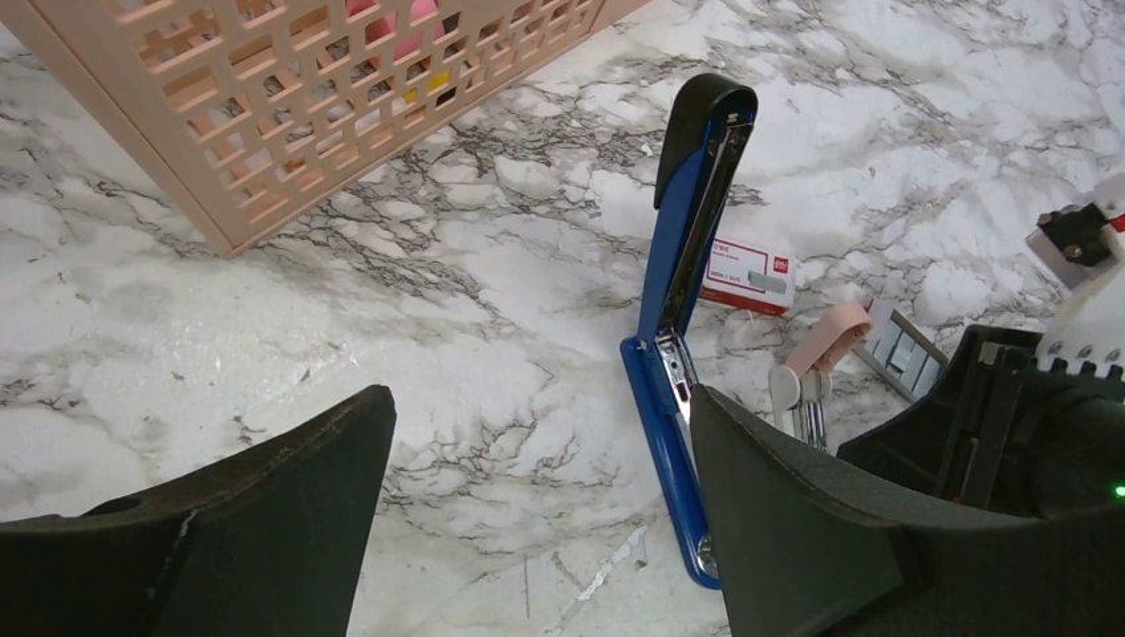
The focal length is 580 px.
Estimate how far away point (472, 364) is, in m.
0.311
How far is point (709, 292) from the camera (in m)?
0.353
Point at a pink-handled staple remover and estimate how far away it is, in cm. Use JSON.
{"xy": [799, 378], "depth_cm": 34.4}
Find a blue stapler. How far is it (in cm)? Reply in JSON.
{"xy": [717, 102], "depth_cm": 21.7}
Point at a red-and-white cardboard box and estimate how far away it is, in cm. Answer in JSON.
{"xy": [751, 272], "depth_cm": 35.7}
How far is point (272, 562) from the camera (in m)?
0.086
